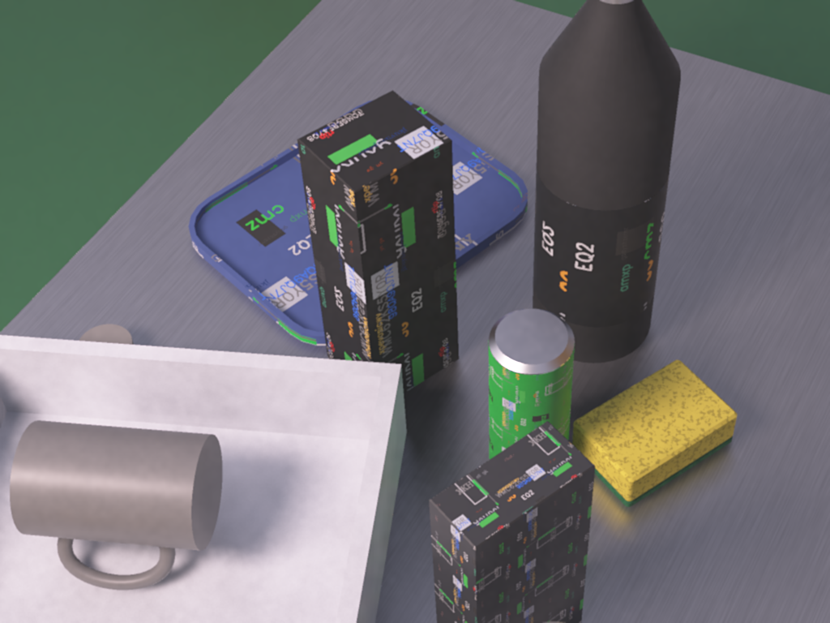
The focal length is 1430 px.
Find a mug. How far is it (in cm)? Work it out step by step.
Position in the image: (117, 492)
Edges: (10, 499), (218, 516)
Apparent span = sqrt((218 - 10)^2 + (516 - 499)^2) = 209 px
Real span ≈ 12.9 cm
Distance from the camera = focal length * real span / apparent span = 1430 * 12.9 / 209 = 88.3 cm
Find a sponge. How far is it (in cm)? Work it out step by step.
Position in the image: (654, 431)
Edges: (629, 389), (682, 472)
Apparent span = sqrt((682 - 629)^2 + (472 - 389)^2) = 98 px
Real span ≈ 6.6 cm
Distance from the camera = focal length * real span / apparent span = 1430 * 6.6 / 98 = 96.3 cm
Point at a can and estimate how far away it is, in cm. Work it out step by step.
Position in the image: (528, 375)
Edges: (489, 383), (571, 383)
Apparent span = 571 - 489 = 82 px
Real span ≈ 5.1 cm
Distance from the camera = focal length * real span / apparent span = 1430 * 5.1 / 82 = 88.9 cm
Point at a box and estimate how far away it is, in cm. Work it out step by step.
Position in the image: (384, 237)
Edges: (313, 253), (454, 233)
Apparent span = sqrt((454 - 313)^2 + (253 - 233)^2) = 142 px
Real span ≈ 9.6 cm
Distance from the camera = focal length * real span / apparent span = 1430 * 9.6 / 142 = 96.7 cm
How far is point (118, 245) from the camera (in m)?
1.13
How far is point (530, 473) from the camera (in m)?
0.77
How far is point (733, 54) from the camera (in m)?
2.27
